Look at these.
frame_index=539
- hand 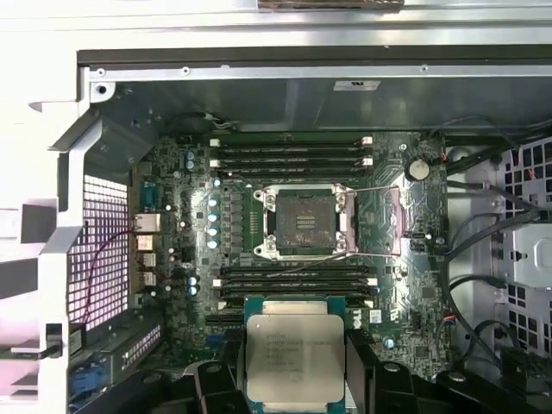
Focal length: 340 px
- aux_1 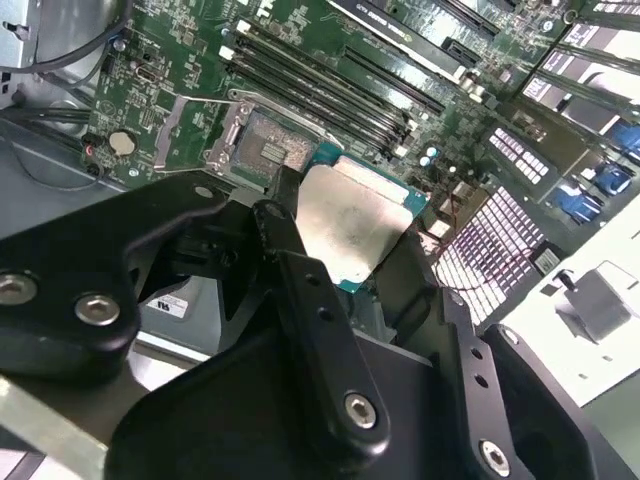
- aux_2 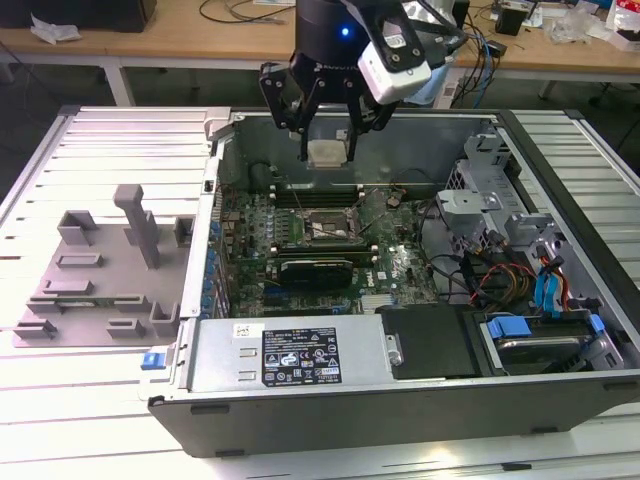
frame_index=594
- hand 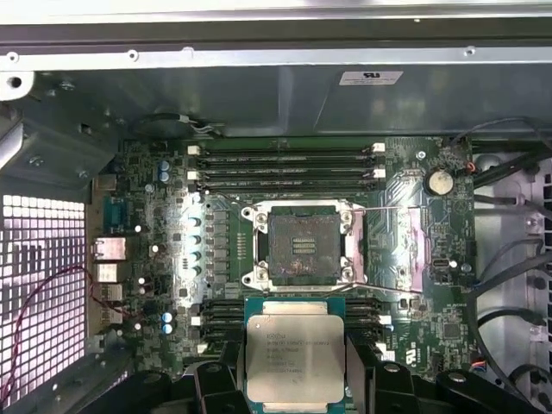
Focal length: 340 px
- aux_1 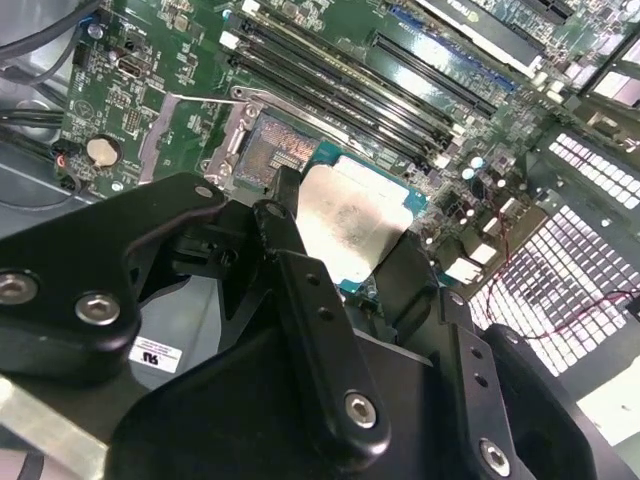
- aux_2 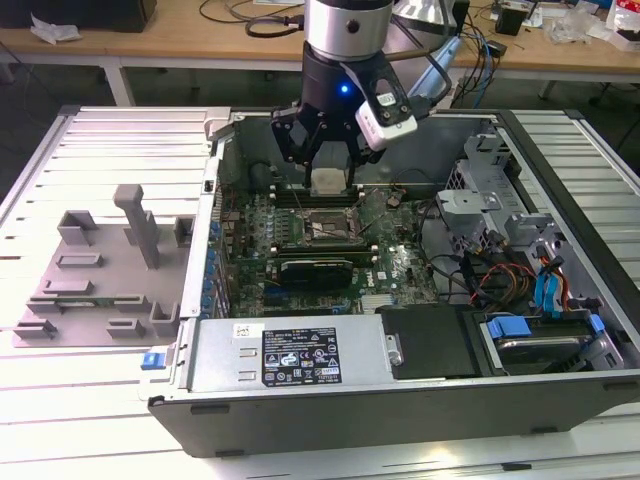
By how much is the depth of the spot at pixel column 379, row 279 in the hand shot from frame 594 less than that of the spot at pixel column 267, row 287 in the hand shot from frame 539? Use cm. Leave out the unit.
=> 5
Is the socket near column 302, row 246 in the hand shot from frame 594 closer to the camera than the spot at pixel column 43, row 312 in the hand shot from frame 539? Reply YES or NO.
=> NO.
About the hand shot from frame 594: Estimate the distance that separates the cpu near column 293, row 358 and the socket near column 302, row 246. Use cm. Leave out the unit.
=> 14
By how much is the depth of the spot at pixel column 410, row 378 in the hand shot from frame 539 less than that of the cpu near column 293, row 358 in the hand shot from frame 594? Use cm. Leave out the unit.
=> 4
